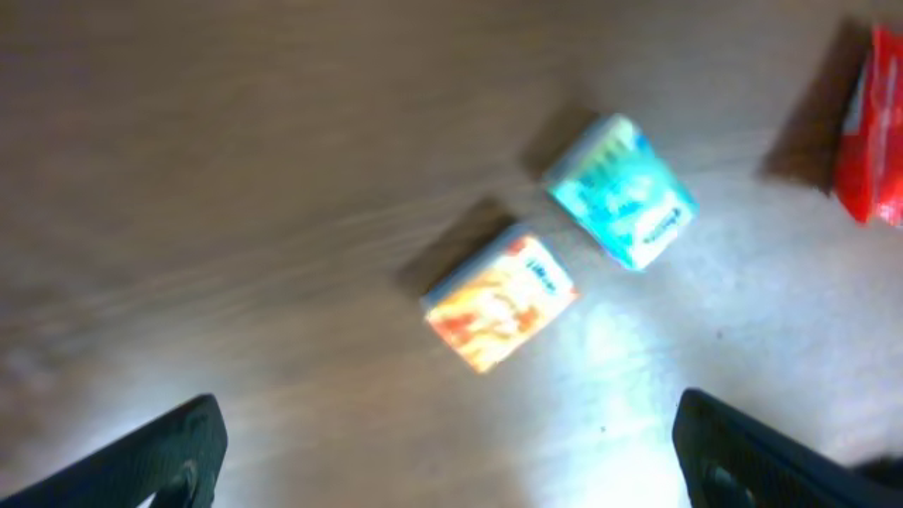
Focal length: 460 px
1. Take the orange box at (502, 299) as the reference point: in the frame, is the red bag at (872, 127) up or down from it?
Up
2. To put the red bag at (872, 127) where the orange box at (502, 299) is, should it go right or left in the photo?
Left
